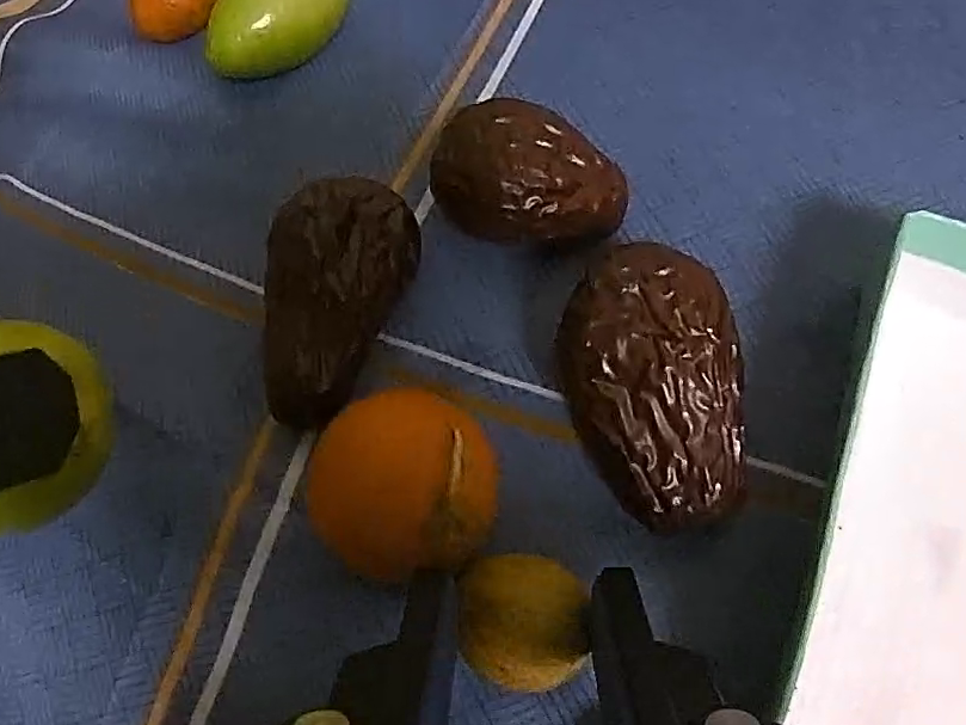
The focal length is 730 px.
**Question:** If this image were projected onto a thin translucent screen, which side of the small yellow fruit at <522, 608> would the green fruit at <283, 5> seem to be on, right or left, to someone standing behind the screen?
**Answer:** Right.

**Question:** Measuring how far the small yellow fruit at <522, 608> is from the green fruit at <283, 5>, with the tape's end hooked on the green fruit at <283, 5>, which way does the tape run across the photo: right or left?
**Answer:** Right.

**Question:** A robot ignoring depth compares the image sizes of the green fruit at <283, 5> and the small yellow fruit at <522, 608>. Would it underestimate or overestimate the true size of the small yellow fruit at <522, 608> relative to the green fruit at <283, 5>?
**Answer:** Overestimate.

